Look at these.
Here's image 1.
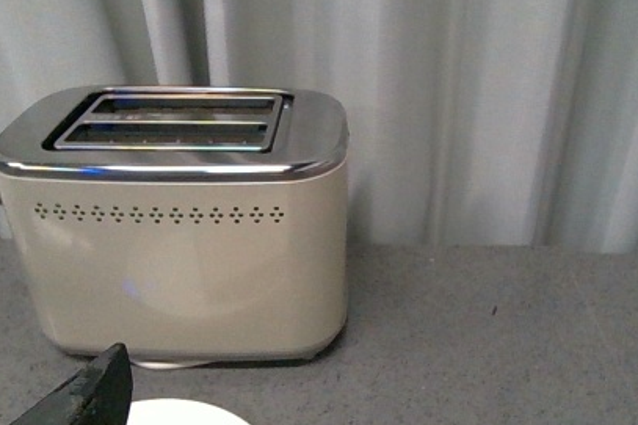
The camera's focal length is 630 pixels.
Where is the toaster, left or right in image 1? left
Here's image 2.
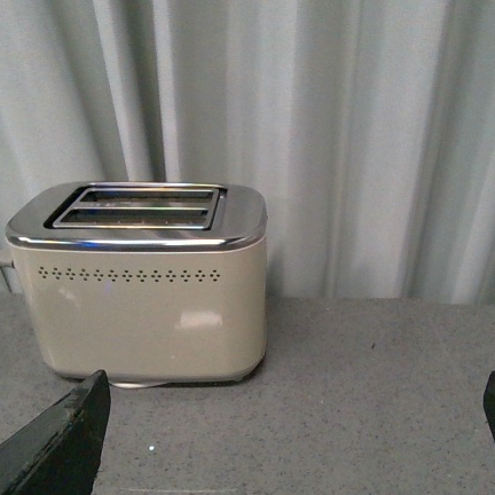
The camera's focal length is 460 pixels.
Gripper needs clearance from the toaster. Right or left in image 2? right
